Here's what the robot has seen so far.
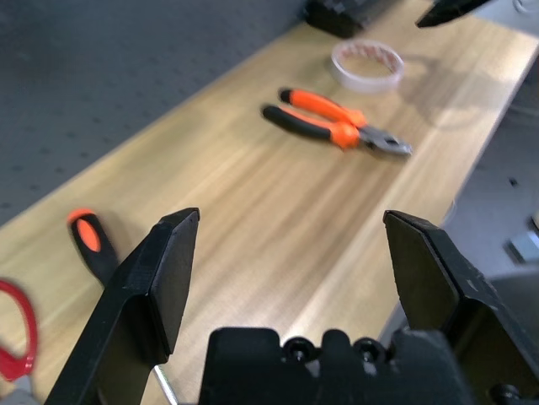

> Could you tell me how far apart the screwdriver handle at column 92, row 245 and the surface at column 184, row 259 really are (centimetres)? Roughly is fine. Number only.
16
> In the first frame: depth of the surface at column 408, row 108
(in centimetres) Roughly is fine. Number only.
37
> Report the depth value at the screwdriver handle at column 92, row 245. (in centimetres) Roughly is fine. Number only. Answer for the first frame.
24
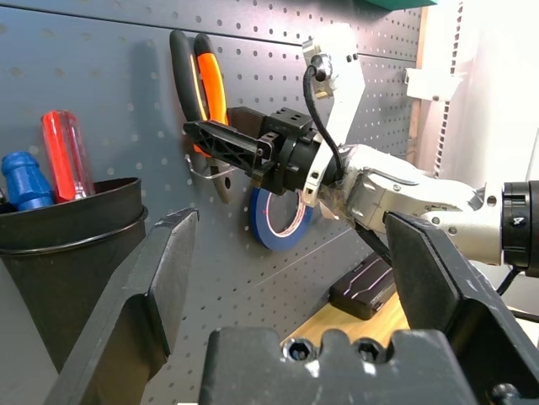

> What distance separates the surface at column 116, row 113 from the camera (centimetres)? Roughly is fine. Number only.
26
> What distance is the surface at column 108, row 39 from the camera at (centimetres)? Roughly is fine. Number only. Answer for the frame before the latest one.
26
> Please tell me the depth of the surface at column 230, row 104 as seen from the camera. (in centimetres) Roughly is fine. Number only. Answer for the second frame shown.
35
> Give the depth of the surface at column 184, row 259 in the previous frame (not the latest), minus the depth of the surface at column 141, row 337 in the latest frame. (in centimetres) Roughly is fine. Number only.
3
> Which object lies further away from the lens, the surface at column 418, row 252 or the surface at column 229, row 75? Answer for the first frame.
surface at column 229, row 75
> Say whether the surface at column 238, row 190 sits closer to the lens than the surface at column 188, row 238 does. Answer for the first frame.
no
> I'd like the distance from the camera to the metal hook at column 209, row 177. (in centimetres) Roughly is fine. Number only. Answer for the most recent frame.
34
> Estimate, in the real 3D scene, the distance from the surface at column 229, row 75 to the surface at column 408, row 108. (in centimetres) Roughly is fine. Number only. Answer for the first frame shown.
21
